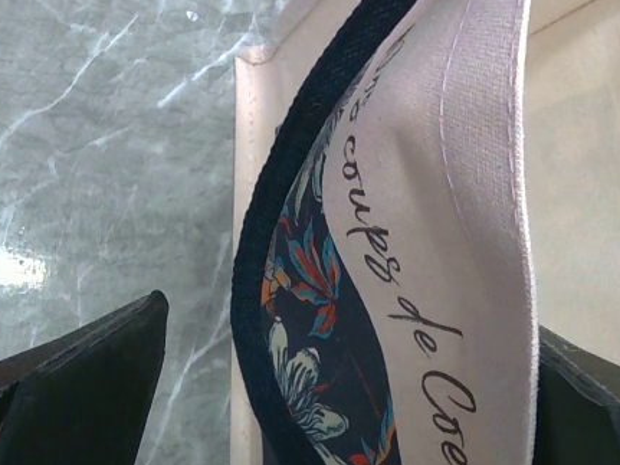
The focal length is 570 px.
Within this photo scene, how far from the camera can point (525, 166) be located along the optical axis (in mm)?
334

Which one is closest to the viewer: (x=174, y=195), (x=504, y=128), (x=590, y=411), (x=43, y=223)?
(x=590, y=411)

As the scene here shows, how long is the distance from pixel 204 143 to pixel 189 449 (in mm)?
178

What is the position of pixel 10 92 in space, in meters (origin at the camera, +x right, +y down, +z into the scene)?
(-0.157, -0.073, 0.306)

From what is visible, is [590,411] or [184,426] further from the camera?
[184,426]

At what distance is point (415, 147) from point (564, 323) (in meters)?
0.228

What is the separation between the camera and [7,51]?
12.18 inches

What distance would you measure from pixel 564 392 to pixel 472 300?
0.100 feet

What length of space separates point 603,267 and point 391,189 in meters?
0.215

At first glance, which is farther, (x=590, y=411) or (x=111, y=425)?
(x=111, y=425)

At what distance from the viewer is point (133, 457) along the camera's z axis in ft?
0.429

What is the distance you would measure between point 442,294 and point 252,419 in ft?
0.772

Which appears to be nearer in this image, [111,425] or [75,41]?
[111,425]

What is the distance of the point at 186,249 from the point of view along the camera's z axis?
333 mm

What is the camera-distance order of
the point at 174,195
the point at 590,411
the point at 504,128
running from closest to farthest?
the point at 590,411 < the point at 504,128 < the point at 174,195

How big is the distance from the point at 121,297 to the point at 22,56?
0.457 ft

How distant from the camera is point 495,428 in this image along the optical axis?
4.74 inches

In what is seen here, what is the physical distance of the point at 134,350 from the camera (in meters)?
0.130

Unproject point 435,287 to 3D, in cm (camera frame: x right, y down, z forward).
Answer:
(2.8, 1.2, 12.6)

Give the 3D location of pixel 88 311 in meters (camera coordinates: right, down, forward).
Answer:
(-0.116, 0.042, 0.303)

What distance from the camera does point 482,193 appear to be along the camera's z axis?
112 mm

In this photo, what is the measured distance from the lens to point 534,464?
0.339 ft

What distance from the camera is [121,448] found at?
12.3 cm
